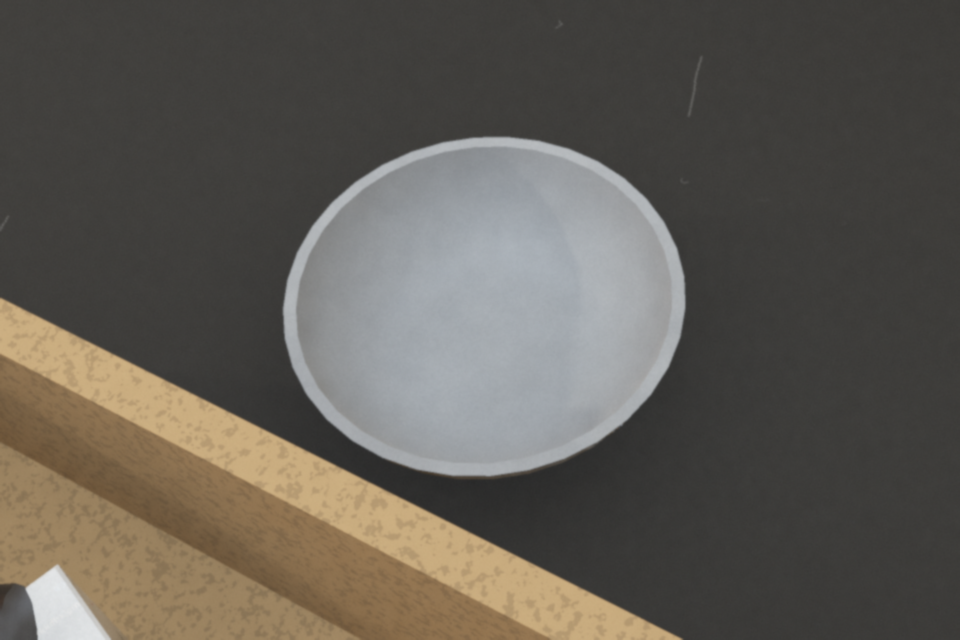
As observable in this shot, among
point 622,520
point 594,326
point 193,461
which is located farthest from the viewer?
point 594,326

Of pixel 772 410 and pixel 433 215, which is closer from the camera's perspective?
pixel 772 410

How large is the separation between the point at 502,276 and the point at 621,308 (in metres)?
0.03

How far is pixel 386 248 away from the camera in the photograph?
34.3cm

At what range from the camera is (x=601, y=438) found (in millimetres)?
292

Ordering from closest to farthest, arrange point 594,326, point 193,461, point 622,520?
point 193,461
point 622,520
point 594,326

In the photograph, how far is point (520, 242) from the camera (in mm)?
347

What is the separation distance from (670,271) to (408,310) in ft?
0.23

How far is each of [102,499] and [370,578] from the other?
0.10 metres

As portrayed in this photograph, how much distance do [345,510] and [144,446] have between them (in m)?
0.05

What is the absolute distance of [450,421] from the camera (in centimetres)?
32.3

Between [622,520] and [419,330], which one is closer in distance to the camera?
[622,520]

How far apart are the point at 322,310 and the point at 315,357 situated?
0.01 meters

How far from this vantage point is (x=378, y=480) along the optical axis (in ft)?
1.05

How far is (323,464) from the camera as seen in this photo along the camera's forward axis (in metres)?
0.24

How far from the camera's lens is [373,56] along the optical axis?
39.5 centimetres

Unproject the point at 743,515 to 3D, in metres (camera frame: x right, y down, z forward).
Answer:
(0.061, 0.045, 0.308)

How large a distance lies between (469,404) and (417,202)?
0.183 feet

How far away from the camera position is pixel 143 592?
30.8 cm

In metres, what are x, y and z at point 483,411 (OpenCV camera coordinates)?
(0.001, 0.022, 0.324)

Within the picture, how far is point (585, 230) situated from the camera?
1.114 feet

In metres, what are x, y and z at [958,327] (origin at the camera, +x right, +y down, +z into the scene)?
(0.118, 0.002, 0.330)
